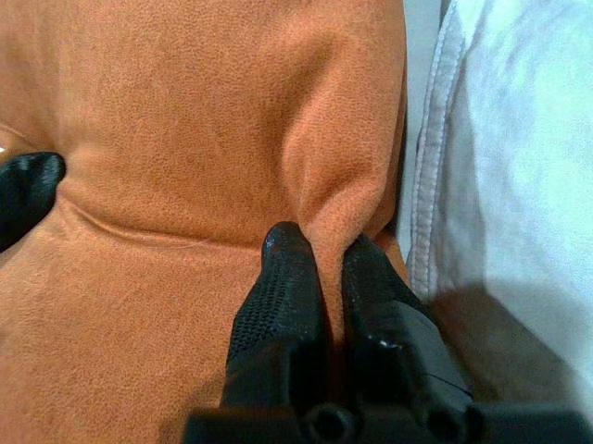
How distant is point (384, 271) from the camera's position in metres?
0.072

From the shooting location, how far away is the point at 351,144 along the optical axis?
0.264 ft

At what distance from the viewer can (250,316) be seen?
0.211ft

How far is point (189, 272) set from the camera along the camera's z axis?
11.0cm

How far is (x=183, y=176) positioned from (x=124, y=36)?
0.132ft

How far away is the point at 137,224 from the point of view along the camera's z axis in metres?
0.120

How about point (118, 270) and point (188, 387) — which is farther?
point (118, 270)

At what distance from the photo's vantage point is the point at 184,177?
0.109m

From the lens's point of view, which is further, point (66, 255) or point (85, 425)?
point (66, 255)

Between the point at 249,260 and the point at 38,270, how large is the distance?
0.249 feet

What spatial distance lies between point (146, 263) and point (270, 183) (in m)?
0.047

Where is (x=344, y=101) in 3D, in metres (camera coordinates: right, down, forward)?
(0.010, -0.026, 0.082)

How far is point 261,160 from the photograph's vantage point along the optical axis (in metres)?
0.100

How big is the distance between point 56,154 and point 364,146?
0.127 m

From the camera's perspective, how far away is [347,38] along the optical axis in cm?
8.3

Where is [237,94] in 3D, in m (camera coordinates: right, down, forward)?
(-0.015, -0.031, 0.094)

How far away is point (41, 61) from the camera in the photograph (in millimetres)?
131

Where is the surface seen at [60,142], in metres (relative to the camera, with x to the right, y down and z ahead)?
(-0.091, -0.029, 0.143)

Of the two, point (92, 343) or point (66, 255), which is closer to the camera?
point (92, 343)

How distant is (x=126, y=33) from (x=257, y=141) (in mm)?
46
